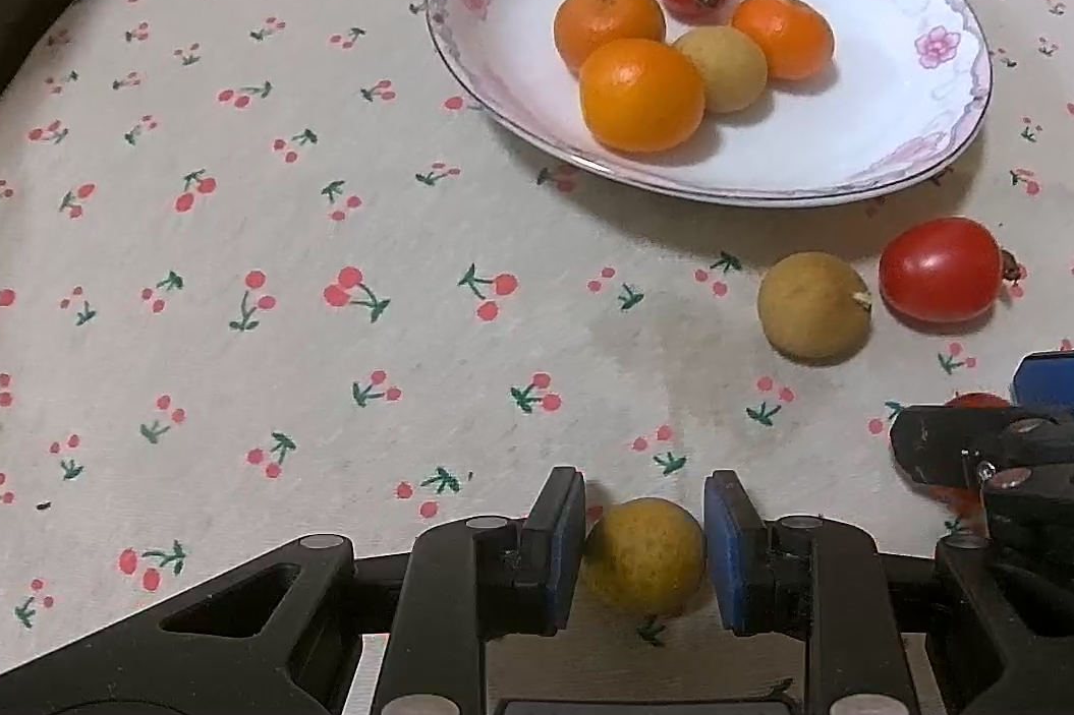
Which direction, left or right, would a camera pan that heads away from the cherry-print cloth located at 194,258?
right
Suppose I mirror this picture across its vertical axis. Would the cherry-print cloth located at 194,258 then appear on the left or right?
right
